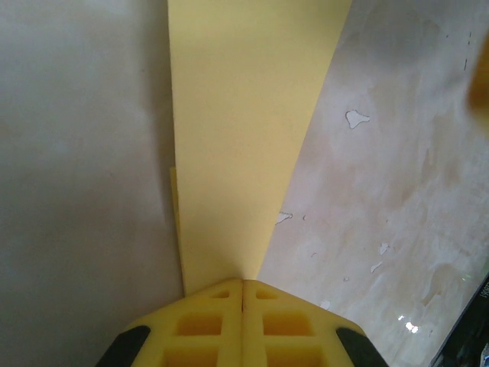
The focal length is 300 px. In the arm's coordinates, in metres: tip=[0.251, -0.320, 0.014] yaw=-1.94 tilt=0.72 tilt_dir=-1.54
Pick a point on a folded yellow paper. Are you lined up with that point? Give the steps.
Folded yellow paper: pixel (244, 138)
Where the gripper would land, going straight down: (237, 292)
Error right in the picture ≈ -0.002 m
Error up in the picture ≈ 0.049 m
Picture right, in the arm's axes = (cos(yaw), sin(yaw)) = (cos(-1.94), sin(-1.94)) = (-0.361, -0.933)
Picture up, in the arm's axes = (-sin(yaw), cos(yaw)) = (0.933, -0.361)
Move = error right * picture right + error up * picture up = -0.002 * (-0.361, -0.933) + 0.049 * (0.933, -0.361) = (0.046, -0.016) m
New position = tip + move = (0.251, -0.320) + (0.046, -0.016) = (0.297, -0.336) m
Length of the move = sqrt(0.046^2 + (-0.016)^2) = 0.049 m
Lined up (within 0.02 m)? 0.049 >= 0.02, so no
